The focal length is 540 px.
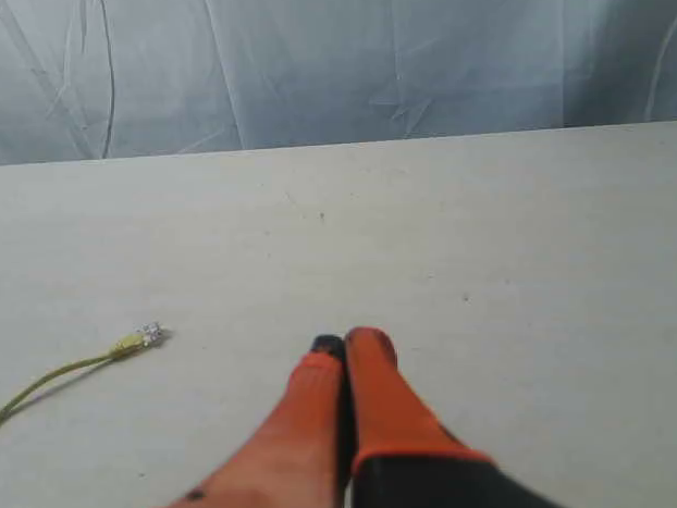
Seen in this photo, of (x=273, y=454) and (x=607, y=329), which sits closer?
(x=273, y=454)

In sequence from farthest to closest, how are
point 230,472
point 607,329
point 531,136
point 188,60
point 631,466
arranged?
point 188,60 > point 531,136 > point 607,329 > point 631,466 > point 230,472

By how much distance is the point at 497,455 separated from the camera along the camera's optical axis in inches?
11.95

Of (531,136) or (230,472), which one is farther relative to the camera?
(531,136)

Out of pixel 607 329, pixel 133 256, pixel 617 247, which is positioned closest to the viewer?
pixel 607 329

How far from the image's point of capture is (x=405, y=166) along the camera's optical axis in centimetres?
59.8

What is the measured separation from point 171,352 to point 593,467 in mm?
279

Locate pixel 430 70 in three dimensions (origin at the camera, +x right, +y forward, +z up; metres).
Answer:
(0.124, 0.717, 0.249)

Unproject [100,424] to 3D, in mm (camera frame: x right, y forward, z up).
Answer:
(-151, 349, -108)

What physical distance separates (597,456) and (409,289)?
17.2cm

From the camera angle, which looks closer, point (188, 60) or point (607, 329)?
point (607, 329)

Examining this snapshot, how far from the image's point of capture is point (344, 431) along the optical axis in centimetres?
9.6

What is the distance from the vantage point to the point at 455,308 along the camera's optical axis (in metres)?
0.401

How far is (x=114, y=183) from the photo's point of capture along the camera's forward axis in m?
0.639

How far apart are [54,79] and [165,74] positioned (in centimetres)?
17.4

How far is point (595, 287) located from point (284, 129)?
52.2cm

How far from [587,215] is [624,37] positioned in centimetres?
31.7

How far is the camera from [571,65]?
2.249 ft

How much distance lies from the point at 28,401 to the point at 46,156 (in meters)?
0.619

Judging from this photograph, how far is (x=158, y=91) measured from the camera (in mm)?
787

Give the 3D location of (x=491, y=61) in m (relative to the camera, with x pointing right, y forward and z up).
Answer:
(0.201, 0.698, 0.253)

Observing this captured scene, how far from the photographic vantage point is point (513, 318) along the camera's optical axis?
388 millimetres

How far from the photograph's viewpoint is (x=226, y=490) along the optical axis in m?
0.066
